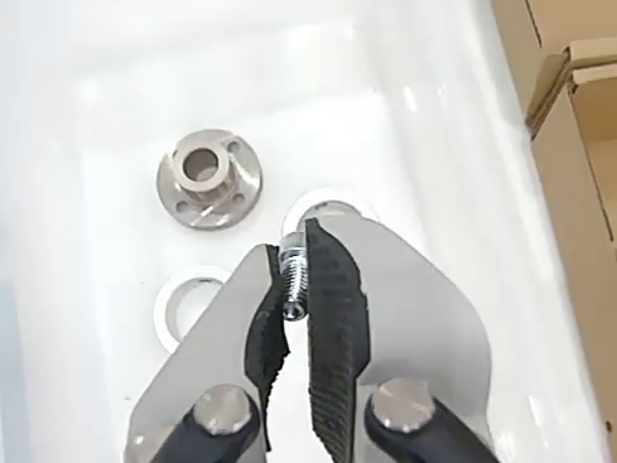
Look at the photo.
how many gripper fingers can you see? there are two gripper fingers.
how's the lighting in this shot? it's bright, with the white surfaces looking washed out and a few shiny reflections.
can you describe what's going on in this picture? a gripper with black ridged pads is holding a small threaded metal part over a white tray. a round metal flange and pale rings sit in the tray. there's some brown cardboard off to the right.
Quick check: width of the metal flange at x=210, y=181, in cm? 5.4 centimetres.
